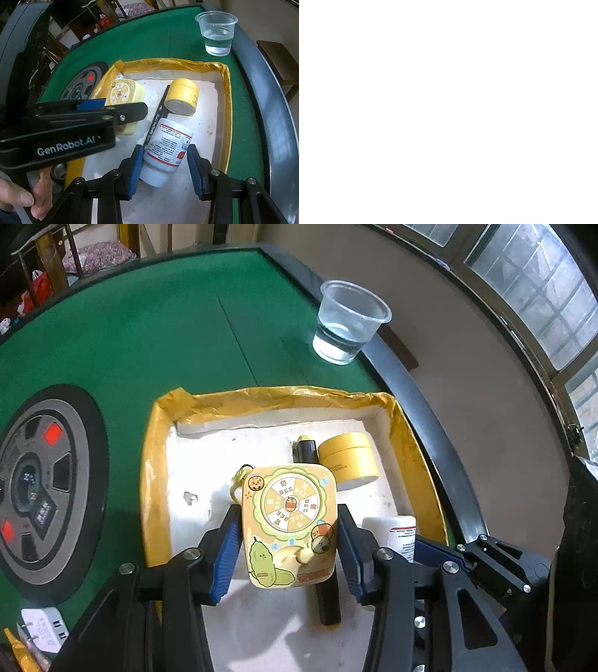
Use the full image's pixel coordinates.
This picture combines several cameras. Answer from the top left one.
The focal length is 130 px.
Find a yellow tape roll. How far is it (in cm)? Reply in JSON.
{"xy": [182, 96], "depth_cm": 13.9}
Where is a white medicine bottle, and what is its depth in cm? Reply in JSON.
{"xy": [168, 151], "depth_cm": 10.2}
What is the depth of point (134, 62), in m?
0.185
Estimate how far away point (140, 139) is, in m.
0.173
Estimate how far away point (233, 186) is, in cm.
6.4
